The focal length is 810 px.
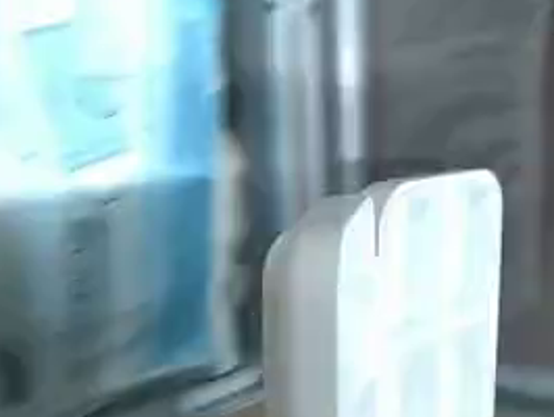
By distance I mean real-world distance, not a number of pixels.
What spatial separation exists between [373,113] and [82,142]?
0.138 metres

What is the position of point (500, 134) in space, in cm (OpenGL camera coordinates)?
(9.8, 3.3, -34.5)

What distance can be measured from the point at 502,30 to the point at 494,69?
0.056 feet

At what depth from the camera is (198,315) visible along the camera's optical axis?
399 millimetres

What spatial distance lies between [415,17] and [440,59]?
24 mm

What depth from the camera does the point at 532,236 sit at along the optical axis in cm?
34.4

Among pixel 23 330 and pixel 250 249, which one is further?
pixel 250 249

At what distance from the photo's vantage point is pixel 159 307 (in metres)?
0.380

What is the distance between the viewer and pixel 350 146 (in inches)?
15.61

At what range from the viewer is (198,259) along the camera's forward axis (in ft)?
1.284

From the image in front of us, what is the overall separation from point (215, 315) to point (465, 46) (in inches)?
6.98

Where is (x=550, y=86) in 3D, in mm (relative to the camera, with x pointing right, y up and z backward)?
(115, 52, -329)

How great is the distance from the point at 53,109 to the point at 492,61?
182 mm

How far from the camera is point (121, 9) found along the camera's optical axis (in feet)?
1.108

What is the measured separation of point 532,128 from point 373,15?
100 mm

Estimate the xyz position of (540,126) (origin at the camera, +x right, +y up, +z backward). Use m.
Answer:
(0.112, 0.035, -0.333)

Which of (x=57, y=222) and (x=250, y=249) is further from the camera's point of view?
(x=250, y=249)

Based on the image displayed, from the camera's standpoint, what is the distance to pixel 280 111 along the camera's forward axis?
0.382 metres

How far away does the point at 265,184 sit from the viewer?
1.294 feet

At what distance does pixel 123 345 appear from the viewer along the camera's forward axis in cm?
37.1
